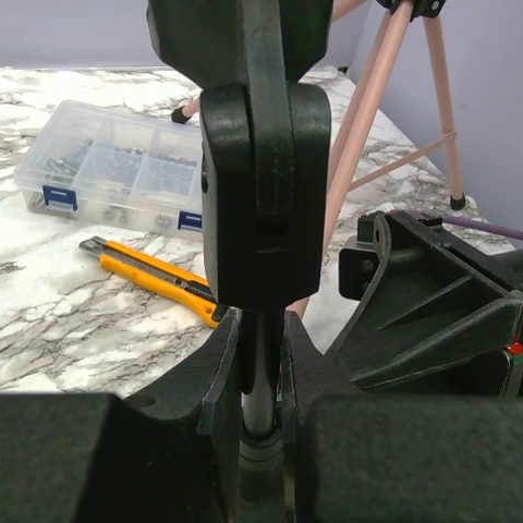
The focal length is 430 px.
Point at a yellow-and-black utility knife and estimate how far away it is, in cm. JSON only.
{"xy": [162, 278], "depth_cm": 37.2}
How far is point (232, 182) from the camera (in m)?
0.073
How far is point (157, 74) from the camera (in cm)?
61.5
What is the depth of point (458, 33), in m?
0.608
